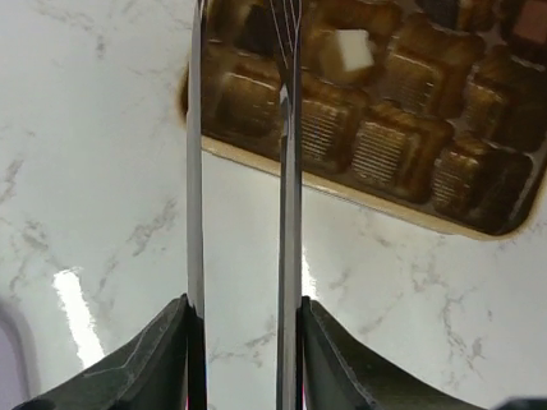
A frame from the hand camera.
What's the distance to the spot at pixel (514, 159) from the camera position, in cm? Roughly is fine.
26
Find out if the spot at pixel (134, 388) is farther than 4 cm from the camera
Yes
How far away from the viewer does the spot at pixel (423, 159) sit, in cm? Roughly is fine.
27
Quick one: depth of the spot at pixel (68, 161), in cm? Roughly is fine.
29
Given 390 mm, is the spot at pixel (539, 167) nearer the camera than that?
Yes
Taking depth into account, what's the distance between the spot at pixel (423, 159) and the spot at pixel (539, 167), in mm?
55
